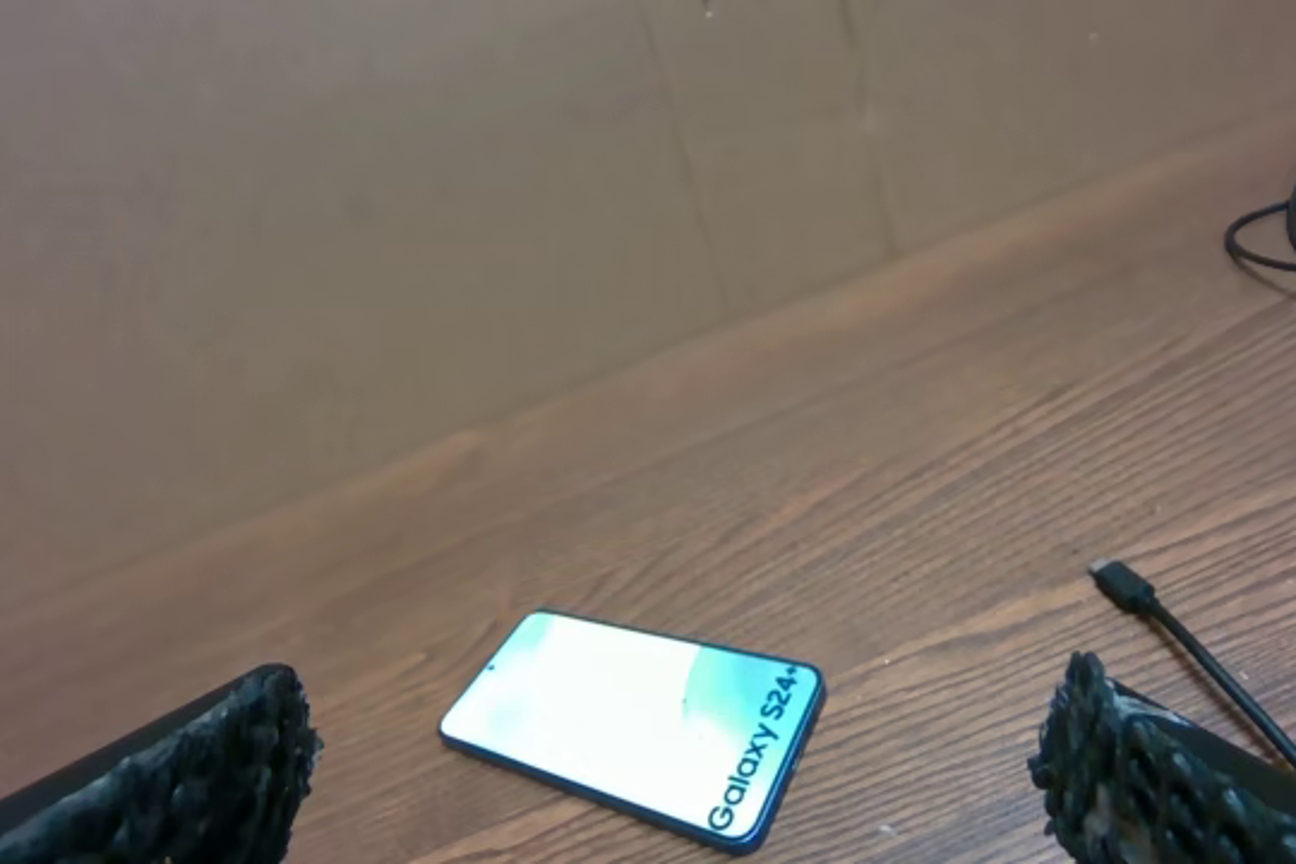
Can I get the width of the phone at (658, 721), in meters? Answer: 0.07 meters
